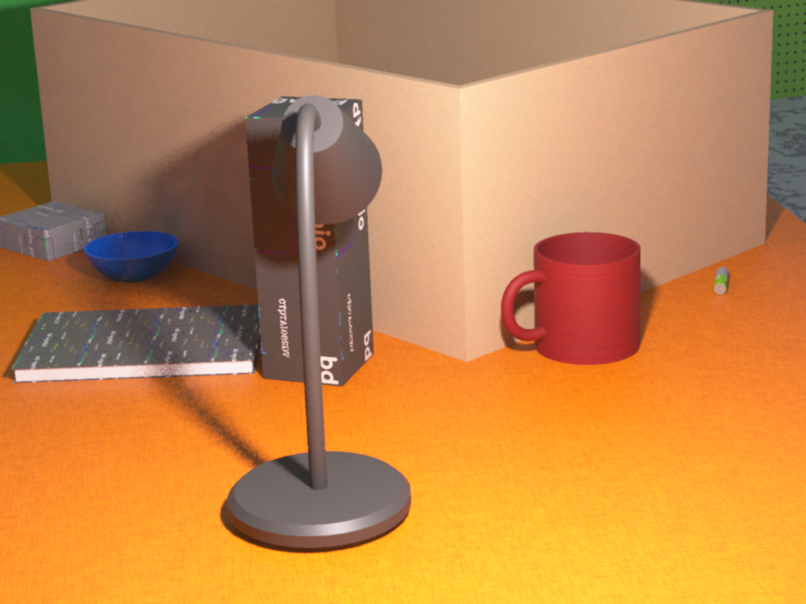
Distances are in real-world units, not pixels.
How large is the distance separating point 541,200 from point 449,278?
0.334 feet

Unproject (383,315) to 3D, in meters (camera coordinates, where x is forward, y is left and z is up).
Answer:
(1.407, 0.016, -0.011)

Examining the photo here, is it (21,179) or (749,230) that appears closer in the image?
(749,230)

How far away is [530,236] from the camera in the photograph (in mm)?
1366

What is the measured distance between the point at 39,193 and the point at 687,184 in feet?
2.444

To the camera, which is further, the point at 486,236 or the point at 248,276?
the point at 248,276

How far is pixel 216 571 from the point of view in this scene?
1037 millimetres

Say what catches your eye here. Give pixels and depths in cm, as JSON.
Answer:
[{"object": "box", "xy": [50, 230], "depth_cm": 162.6}, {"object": "mug", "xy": [581, 299], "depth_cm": 131.3}]

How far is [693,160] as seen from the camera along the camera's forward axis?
1.495 meters

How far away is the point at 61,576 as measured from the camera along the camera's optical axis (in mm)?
1039

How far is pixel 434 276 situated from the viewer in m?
1.348

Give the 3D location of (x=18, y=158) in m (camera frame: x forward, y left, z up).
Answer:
(2.130, 0.482, 0.179)

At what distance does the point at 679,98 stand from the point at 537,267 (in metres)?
0.235

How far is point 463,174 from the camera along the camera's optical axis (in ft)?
4.252

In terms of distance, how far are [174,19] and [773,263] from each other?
0.686 metres

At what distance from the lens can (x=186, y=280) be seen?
1.562 meters

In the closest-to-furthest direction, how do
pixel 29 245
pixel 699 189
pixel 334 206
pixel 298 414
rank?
pixel 334 206 < pixel 298 414 < pixel 699 189 < pixel 29 245

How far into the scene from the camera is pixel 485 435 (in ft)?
3.975
